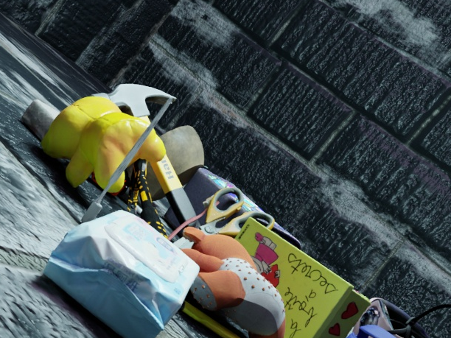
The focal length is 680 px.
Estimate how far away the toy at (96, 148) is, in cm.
94.3
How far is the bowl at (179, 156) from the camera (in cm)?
123.2
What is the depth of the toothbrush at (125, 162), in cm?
78.1
